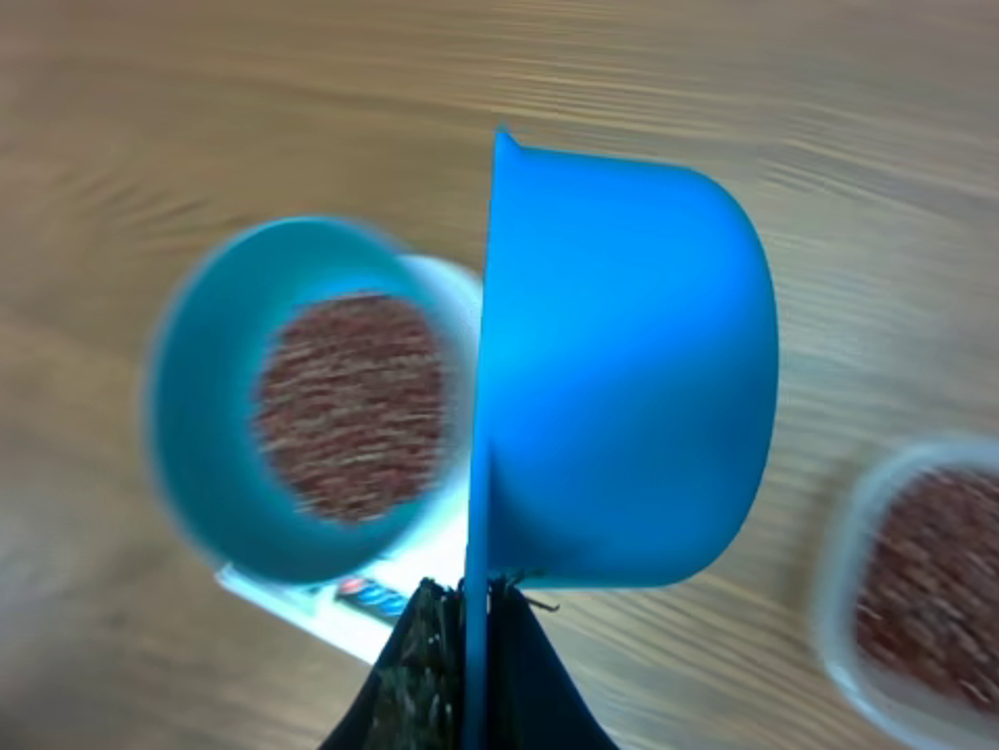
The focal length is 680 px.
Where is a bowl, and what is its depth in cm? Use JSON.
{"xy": [313, 259], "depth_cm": 34.5}
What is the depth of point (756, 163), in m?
0.344
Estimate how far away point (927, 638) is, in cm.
27.1
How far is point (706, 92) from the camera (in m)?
0.355
